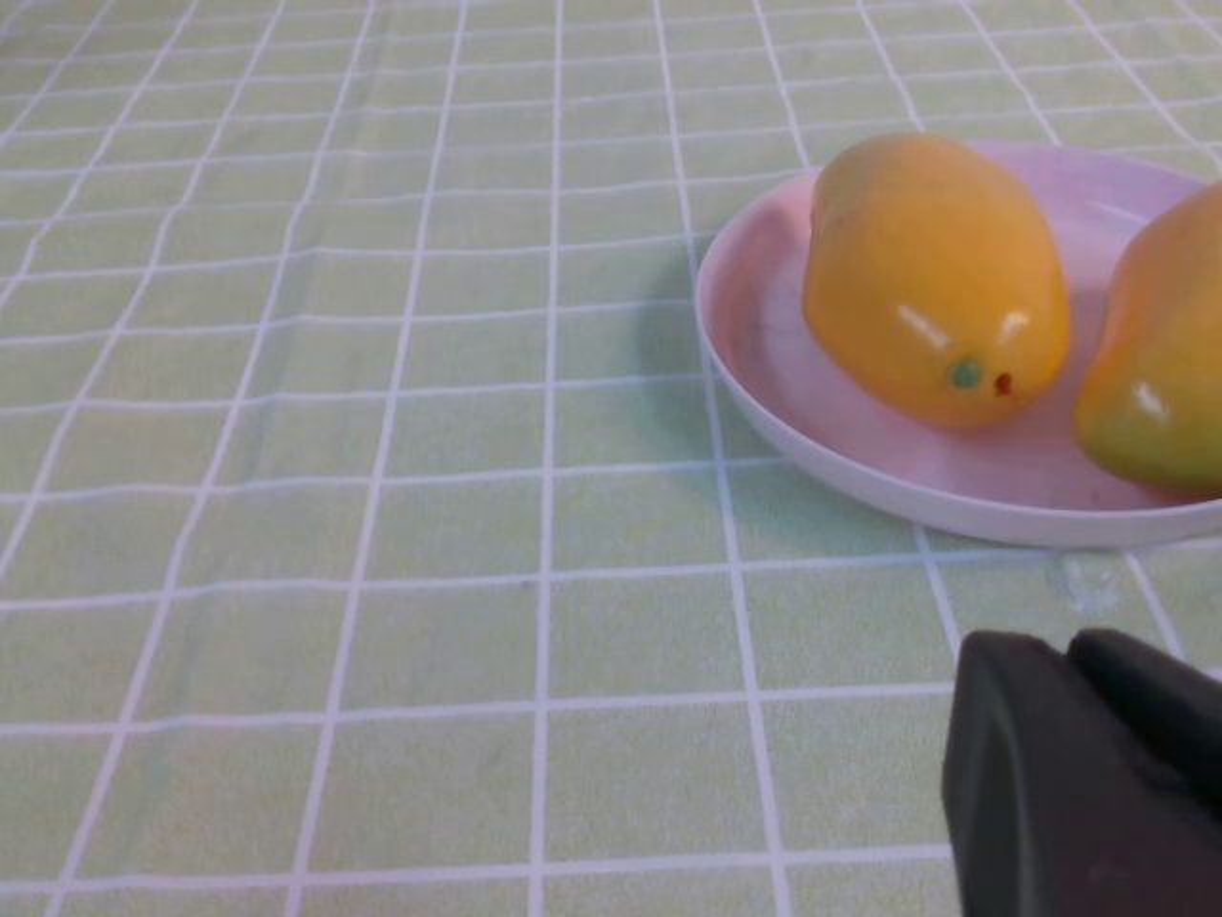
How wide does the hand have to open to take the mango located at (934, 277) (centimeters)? Maybe 6.5 cm.
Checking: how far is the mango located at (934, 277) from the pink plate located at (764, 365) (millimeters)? roughly 73 mm
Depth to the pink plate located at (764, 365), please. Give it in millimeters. It's about 352 mm away.
